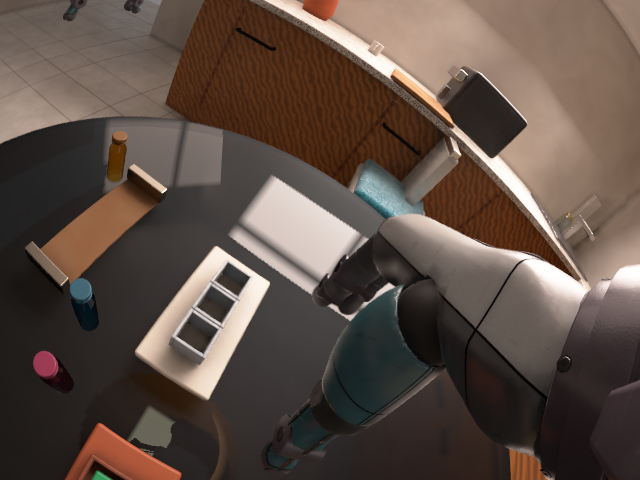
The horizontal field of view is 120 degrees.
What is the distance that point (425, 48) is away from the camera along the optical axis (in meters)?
1.877

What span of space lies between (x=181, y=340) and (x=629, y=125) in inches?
129.84

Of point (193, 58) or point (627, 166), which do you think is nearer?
point (193, 58)

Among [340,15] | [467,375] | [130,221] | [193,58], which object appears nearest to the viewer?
[467,375]

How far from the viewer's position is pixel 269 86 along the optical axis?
5.091 ft

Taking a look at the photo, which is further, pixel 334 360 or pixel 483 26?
pixel 483 26

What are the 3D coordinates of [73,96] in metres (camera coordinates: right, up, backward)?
(-1.565, 0.911, -1.340)

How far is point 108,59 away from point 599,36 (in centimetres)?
389.4

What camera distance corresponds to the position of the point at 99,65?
162.8cm

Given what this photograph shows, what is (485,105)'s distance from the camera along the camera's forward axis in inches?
56.25

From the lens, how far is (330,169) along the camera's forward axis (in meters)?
1.774

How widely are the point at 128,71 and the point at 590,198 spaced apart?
4110 millimetres

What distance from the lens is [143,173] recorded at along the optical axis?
408mm

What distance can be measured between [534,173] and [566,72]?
935 mm

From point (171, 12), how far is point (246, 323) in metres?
3.123

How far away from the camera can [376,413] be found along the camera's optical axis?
0.101m

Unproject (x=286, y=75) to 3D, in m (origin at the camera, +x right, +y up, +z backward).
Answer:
(-0.182, 0.894, -1.490)

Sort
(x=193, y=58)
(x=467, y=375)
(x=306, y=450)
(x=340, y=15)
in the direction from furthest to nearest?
(x=340, y=15), (x=193, y=58), (x=306, y=450), (x=467, y=375)

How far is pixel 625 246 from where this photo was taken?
5.782 ft

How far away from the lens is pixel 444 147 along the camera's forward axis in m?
1.369

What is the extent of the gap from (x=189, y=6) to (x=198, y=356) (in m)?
3.035

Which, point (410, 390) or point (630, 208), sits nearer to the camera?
point (410, 390)

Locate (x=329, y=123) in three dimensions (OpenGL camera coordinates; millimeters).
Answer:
(52, 643, -1602)
